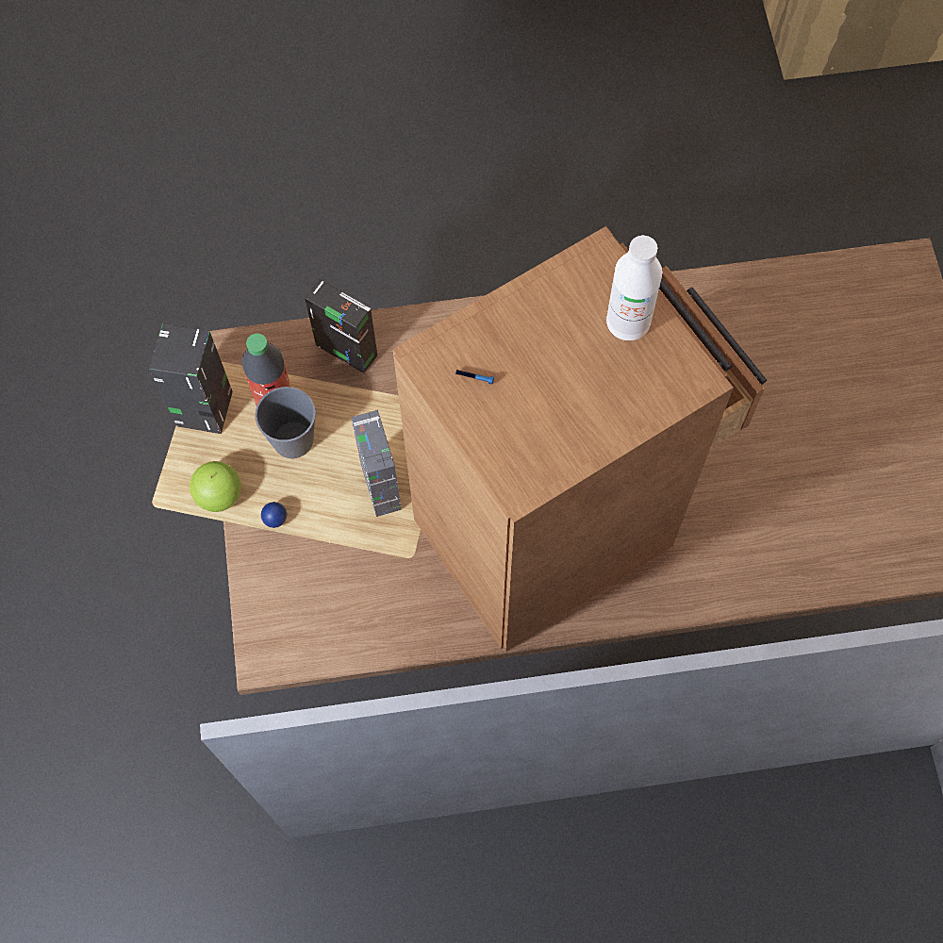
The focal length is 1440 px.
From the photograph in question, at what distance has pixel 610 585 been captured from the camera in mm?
2171

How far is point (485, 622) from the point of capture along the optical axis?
7.015 ft

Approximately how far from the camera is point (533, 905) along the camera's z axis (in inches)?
101.94

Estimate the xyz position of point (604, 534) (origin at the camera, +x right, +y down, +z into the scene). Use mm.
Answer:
(175, 82, 1892)

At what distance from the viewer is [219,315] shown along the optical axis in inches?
119.63

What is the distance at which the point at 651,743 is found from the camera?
2.263m

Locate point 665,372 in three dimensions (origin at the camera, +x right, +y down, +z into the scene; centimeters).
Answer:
(22.6, -11.6, 167.8)

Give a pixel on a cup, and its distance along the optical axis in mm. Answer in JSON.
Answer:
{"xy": [287, 421], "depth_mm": 2265}

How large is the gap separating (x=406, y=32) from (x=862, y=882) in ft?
6.799

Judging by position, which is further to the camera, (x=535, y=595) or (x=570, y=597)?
(x=570, y=597)

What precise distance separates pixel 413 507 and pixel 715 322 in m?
0.534

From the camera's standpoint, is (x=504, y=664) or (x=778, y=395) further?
(x=504, y=664)

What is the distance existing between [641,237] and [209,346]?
802mm

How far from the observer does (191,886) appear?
102.56 inches

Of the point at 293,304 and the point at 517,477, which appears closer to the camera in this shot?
the point at 517,477

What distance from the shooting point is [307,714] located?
71.13 inches

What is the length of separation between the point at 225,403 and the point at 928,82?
1890mm

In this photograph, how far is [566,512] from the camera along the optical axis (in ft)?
5.574
